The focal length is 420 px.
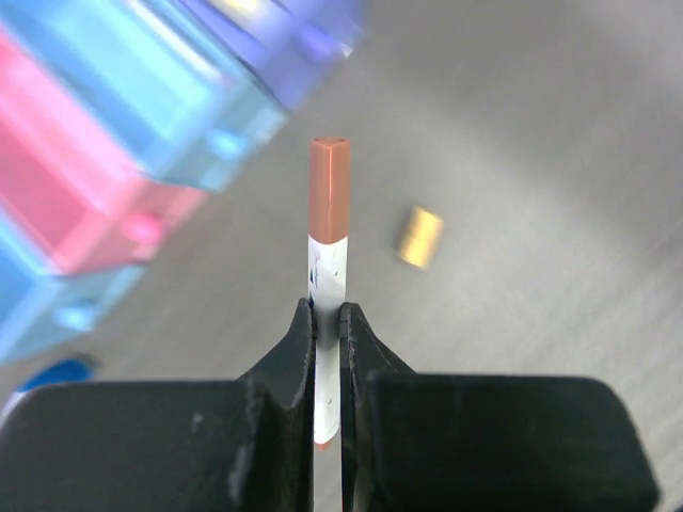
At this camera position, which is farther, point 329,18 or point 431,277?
point 431,277

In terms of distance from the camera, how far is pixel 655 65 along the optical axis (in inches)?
9.65

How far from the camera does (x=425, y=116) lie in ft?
0.870

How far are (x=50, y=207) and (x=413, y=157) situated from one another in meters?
0.230

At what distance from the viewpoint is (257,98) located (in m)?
0.233

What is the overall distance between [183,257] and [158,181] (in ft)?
0.279

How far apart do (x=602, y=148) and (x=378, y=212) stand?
14.2 centimetres

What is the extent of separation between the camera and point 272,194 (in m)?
0.282

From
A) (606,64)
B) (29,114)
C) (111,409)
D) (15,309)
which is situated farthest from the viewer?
(29,114)

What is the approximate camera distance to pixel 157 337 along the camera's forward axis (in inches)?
11.91

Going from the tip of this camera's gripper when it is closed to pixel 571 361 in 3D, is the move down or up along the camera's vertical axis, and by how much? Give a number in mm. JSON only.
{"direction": "down", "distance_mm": 47}

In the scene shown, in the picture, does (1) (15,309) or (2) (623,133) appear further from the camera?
(1) (15,309)

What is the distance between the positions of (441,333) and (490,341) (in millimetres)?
32

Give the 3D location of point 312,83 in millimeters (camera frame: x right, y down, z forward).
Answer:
(-20, -112, 269)

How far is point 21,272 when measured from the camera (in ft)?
0.987

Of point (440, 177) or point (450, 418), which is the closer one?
point (450, 418)

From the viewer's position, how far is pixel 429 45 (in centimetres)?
26.1

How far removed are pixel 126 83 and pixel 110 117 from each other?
71 mm

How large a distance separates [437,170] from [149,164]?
0.550 ft

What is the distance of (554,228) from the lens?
0.853ft

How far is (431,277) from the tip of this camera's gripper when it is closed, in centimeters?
13.8

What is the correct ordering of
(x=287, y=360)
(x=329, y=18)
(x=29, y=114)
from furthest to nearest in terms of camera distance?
(x=29, y=114) → (x=329, y=18) → (x=287, y=360)

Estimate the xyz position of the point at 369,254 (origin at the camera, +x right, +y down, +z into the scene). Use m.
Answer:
(0.018, -0.003, 0.277)

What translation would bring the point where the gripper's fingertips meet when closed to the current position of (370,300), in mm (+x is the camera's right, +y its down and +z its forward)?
(22, 10, 130)

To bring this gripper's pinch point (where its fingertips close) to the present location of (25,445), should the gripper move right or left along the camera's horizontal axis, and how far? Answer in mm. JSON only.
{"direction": "left", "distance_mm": 20}

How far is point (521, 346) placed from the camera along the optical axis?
26.8cm

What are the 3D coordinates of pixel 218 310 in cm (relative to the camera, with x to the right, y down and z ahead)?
(-8.7, 3.7, 29.4)
